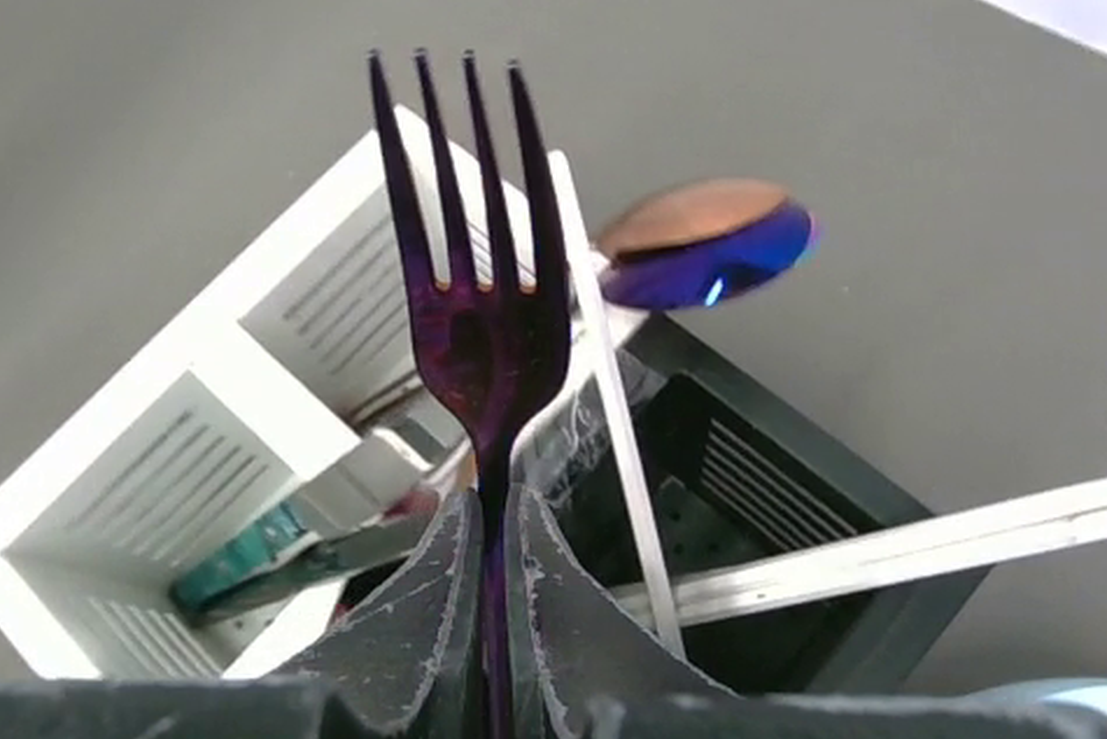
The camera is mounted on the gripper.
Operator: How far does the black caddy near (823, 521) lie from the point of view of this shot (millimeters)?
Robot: 253 mm.
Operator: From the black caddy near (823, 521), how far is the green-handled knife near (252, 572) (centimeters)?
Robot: 17.1 cm or so.
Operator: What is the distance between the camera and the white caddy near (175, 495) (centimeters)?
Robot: Close to 29.1 cm.
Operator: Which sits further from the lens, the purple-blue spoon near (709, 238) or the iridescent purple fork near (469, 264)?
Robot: The purple-blue spoon is further away.
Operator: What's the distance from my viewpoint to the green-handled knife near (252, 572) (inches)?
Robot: It's about 11.2 in away.
